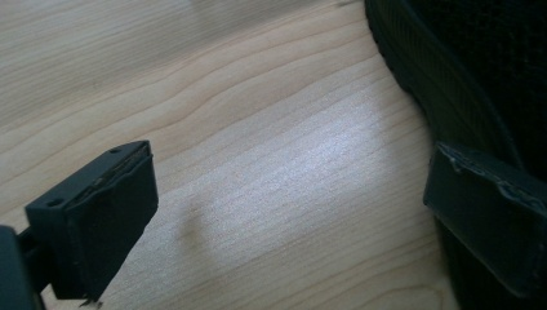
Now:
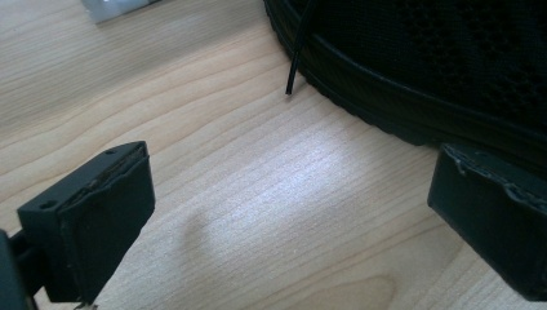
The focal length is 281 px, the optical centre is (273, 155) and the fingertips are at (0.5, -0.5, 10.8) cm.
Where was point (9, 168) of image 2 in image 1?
[121, 116]
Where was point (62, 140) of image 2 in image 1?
[168, 92]
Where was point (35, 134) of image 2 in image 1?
[142, 86]
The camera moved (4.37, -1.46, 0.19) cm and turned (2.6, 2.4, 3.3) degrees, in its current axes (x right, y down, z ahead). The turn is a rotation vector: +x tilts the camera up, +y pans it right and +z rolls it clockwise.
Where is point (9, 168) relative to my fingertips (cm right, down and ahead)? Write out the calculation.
Same point in image 1: (121, 116)
Lens distortion: small
Without the rotation = (121, 116) rotated by (-2.6, -2.4, -3.3) degrees = (104, 137)
Parallax in x = 104 − 9 = 95 px
Pixels from centre = 104 − 273 = -169 px
Depth = (focal length × move right − pixels from centre × move ahead) ÷ parallax = (281 × 4.37 − (-169) × 0.19) ÷ 95 = (1227.97 − (-32.11)) ÷ 95 = 1260.08 ÷ 95 = 13.3 cm
Right of the camera = (x − centre x) × depth ÷ focal length = (9 − 273) × 13.3 ÷ 281 = -12.5 cm
Down from the camera = (y − centre y) × depth ÷ focal length = (168 − 155) × 13.3 ÷ 281 = 0.6 cm
Offset = (right, down, depth) − fingertips = (-12.5, 0.6, 13.3) − (0.5, -0.5, 10.8) = (-13.0, 1.1, 2.5) cm
If I closed now, would that point be between the fingertips? no
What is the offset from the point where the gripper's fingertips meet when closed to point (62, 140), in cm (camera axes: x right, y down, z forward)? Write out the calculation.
Same point in image 1: (168, 92)
Lens distortion: small
Without the rotation = (168, 92) rotated by (-2.6, -2.4, -3.3) degrees = (152, 111)
Parallax in x = 152 − 62 = 90 px
Pixels from centre = 152 − 273 = -121 px
Depth = (focal length × move right − pixels from centre × move ahead) ÷ parallax = (281 × 4.37 − (-121) × 0.19) ÷ 90 = (1227.97 − (-22.99)) ÷ 90 = 1250.96 ÷ 90 = 13.9 cm
Right of the camera ≈ -10.6 cm
Down from the camera ≈ -0.8 cm
Offset = (right, down, depth) − fingertips = (-10.6, -0.8, 13.9) − (0.5, -0.5, 10.8) = (-11.1, -0.3, 3.1) cm
If I closed now, would that point be between the fingertips? no
